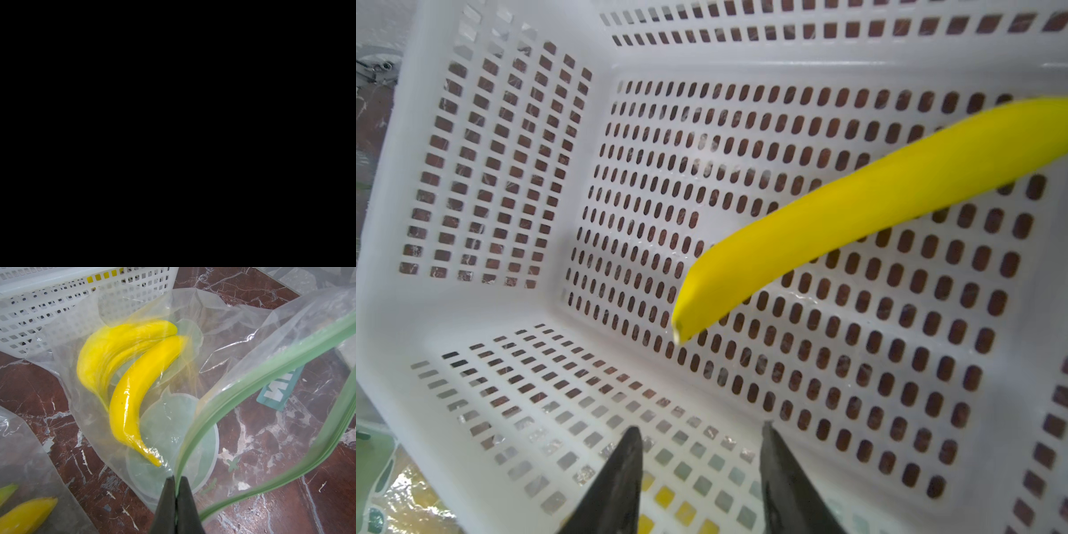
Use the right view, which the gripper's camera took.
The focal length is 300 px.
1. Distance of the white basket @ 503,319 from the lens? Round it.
About 0.21 m.
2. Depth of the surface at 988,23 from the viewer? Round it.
The depth is 0.13 m.
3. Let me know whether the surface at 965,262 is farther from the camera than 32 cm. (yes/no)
No
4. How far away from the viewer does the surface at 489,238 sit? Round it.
Its depth is about 0.20 m.
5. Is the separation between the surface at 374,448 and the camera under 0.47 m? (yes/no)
Yes
